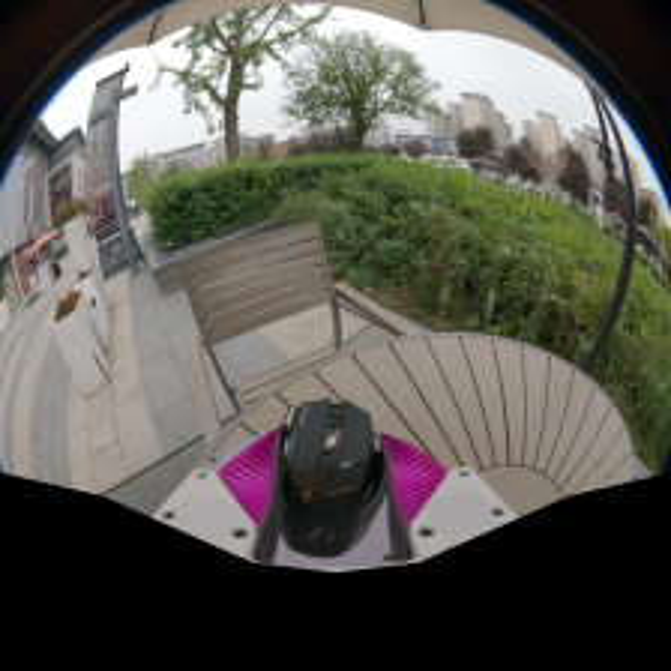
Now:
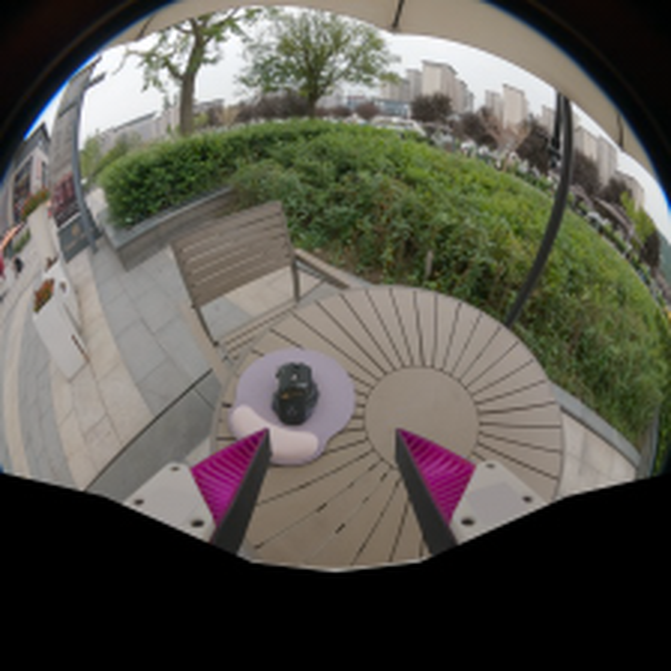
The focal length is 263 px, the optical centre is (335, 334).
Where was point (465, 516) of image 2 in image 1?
on the gripper
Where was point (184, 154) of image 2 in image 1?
[227, 180]
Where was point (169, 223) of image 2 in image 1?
[210, 251]
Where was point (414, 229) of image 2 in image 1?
[474, 265]
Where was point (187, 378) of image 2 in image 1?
[206, 422]
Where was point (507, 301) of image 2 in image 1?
[575, 346]
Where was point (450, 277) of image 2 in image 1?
[514, 320]
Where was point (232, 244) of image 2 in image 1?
[256, 271]
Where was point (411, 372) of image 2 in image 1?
[491, 476]
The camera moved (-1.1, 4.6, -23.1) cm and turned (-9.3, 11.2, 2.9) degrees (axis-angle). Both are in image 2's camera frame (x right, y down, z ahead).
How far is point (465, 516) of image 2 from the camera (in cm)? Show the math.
Same point in image 1: it moves with the camera, so can't triangulate
Depth ≈ 6.5 cm
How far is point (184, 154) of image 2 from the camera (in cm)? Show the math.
Same point in image 1: (227, 180)
Lens distortion: too large to triangulate
Depth ≈ 212.7 cm
